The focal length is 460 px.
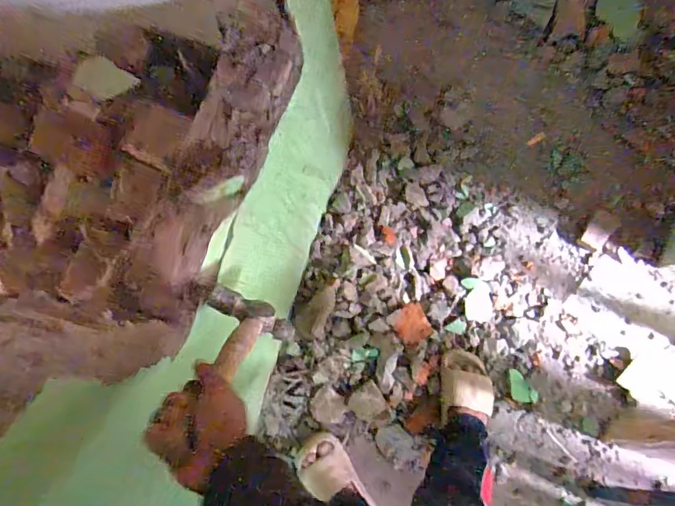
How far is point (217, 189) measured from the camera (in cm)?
69.0

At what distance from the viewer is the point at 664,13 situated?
112.3 centimetres

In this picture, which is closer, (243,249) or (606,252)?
(243,249)

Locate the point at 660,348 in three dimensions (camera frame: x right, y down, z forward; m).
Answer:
(0.866, 0.258, 1.166)

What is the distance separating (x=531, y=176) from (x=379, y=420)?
78.5 cm

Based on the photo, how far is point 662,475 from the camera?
1.142 m

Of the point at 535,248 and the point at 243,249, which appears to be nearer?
the point at 243,249

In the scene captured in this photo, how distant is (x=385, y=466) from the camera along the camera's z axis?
46.36 inches

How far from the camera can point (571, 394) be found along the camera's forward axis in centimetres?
117.8

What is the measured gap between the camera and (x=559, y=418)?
118.5cm

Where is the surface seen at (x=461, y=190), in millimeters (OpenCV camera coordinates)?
(351, -177, 1276)

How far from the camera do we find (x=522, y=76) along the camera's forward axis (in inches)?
49.77

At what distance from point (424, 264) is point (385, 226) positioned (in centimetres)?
14.7

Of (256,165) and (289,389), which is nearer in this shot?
(256,165)

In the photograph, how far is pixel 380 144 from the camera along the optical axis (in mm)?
1307

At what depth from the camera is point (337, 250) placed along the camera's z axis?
119.8 cm

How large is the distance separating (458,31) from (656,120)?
0.590 meters

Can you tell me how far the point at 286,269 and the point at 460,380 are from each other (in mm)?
546

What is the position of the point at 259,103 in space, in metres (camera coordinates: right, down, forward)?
(-0.117, -0.229, 0.719)

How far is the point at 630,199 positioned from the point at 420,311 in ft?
2.124

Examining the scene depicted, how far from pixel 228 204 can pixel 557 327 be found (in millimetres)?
962
